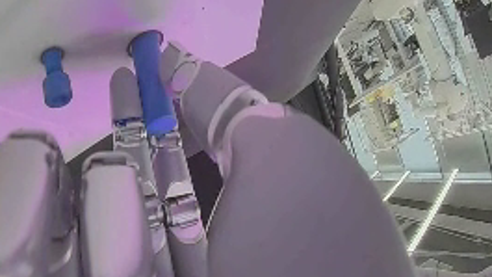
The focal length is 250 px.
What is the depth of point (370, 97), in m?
2.887
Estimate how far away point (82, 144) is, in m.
0.219
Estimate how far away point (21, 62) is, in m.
0.092
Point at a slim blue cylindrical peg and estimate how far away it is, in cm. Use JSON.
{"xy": [149, 82], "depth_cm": 12.6}
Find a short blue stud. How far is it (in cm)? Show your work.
Position in the image: (54, 75)
Edges: (55, 47), (58, 106)
Size in pixels = sqrt((58 - 55)**2 + (106 - 47)**2) = 59 px
Physical size ~ 2.3 cm
Distance from the camera = focal length * physical size / size in pixels = 250 * 2.3 / 59 = 9.7 cm
